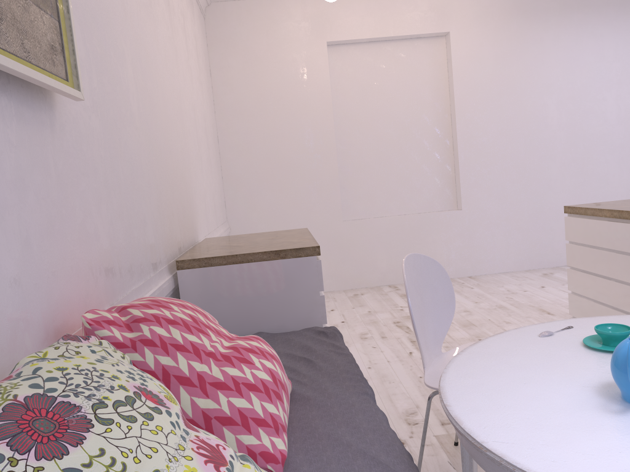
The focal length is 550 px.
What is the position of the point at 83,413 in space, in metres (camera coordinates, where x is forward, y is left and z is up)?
(0.70, 0.30, -0.23)

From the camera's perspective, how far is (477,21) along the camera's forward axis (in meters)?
5.42

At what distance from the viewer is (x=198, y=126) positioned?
4.02m

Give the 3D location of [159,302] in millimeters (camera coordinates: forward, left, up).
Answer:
(1366, 390, -166)

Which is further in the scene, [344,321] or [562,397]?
[344,321]

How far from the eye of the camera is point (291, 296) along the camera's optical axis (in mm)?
2505

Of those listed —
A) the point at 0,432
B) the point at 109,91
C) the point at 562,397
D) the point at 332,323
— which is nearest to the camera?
the point at 0,432

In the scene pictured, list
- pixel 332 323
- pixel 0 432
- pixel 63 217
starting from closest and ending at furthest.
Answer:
pixel 0 432 → pixel 63 217 → pixel 332 323

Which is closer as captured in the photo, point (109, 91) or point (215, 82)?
point (109, 91)

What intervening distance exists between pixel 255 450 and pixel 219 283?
4.41 feet

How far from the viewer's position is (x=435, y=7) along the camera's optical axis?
538cm

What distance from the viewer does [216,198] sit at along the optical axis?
4.74 m

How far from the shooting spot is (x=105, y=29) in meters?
1.87

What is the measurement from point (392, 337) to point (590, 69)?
3730 millimetres

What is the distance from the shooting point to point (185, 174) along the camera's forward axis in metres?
3.23

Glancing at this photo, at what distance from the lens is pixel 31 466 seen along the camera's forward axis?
0.60 m

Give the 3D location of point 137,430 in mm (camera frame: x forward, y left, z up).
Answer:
(720, 234, -257)

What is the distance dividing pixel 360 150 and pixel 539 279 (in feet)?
7.04

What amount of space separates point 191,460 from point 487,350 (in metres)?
1.00

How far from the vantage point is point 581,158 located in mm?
5625

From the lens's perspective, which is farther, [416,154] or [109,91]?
[416,154]

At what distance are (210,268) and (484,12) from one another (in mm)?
4356

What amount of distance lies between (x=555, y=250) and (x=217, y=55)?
3972 millimetres
